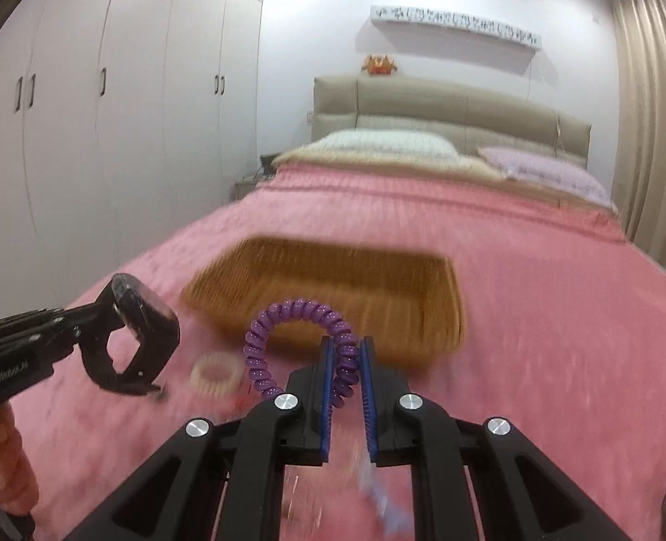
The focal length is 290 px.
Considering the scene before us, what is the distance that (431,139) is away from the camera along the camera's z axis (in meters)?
1.17

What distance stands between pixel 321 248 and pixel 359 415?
231 mm

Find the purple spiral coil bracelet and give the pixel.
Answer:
(298, 322)

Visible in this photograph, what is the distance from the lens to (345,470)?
0.17 m

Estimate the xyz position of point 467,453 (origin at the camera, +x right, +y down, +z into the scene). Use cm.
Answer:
(3.6, 5.0, 6.0)

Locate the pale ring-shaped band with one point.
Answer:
(217, 374)

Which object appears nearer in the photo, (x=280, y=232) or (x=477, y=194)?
(x=280, y=232)

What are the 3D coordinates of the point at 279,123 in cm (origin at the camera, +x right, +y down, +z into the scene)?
(-40.3, -108.3, 189.2)

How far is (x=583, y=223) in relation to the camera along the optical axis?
851 mm

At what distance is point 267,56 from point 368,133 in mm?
1241

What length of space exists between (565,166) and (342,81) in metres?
1.38

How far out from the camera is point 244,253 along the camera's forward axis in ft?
1.27

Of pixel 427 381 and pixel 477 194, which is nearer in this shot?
pixel 427 381

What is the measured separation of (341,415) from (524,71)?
2.22 m

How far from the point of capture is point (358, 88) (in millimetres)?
1498

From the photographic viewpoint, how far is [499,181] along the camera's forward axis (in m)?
1.01

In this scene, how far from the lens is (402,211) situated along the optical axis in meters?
0.78

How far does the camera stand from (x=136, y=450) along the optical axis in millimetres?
163

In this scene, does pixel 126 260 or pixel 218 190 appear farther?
pixel 218 190
